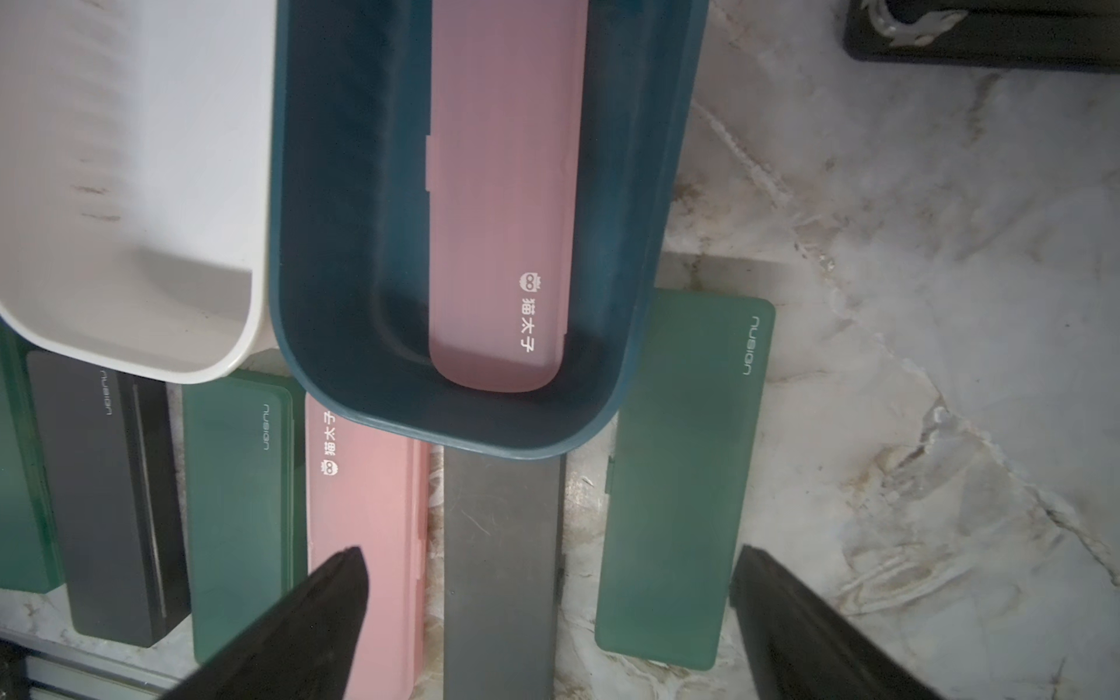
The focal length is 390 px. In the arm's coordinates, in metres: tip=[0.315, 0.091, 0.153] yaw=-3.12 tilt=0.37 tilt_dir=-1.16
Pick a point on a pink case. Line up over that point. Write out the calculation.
Pink case: at (503, 212)
Where the gripper would land: (579, 452)
Gap right in the image ≈ -0.041 m
Gap up in the image ≈ 0.101 m
Image right, in the arm's axes = (cos(yaw), sin(yaw)) = (cos(-3.12), sin(-3.12)) = (-1.000, -0.022)
Image up, in the arm's axes = (-sin(yaw), cos(yaw)) = (0.022, -1.000)
Move = gap right × image right + gap up × image up = -0.041 × (-1.000, -0.022) + 0.101 × (0.022, -1.000) = (0.043, -0.100) m
New position = tip + move = (0.315, 0.091) + (0.043, -0.100) = (0.358, -0.009) m
Distance to move = √(0.043² + (-0.100)²) = 0.109 m
Lined up before the move (within 0.02 m)? 0.109 ≥ 0.02, so no
